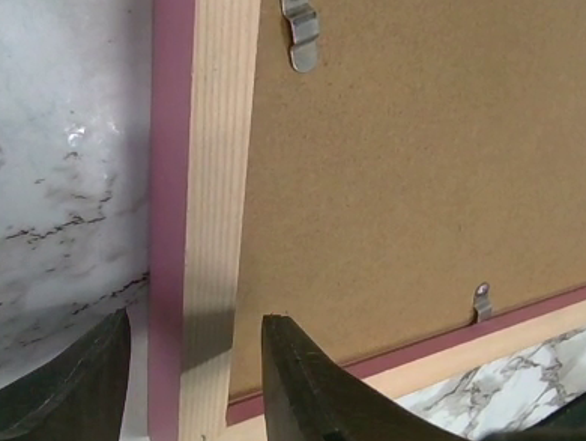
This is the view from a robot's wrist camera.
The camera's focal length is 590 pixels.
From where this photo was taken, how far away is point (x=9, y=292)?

13.1 cm

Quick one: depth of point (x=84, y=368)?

9.9 cm

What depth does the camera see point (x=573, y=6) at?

20.4 cm

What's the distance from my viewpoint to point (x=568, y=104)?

22.1 cm

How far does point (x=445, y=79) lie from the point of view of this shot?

17.9 cm

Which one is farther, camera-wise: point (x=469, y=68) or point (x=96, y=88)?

point (x=469, y=68)

